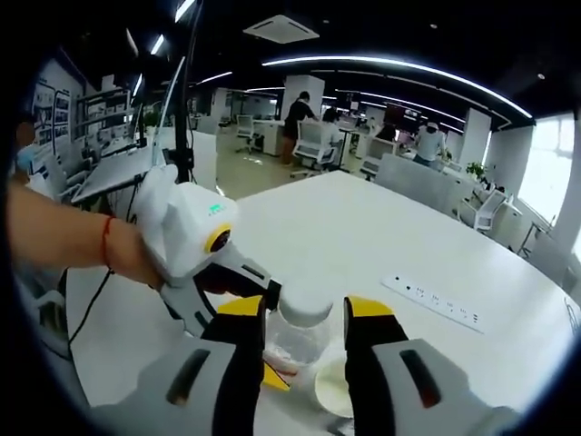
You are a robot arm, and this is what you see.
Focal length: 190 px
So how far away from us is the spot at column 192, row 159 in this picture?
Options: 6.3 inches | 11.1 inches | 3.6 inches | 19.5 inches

19.5 inches

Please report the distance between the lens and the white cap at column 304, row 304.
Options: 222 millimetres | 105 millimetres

105 millimetres

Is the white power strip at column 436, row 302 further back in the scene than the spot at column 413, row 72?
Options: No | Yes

No

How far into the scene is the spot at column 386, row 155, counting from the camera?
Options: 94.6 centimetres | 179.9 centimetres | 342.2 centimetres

94.6 centimetres

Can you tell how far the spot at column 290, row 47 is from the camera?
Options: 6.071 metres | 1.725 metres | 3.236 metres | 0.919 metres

3.236 metres

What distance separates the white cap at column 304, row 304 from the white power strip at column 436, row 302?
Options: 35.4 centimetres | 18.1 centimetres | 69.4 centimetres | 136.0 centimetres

35.4 centimetres

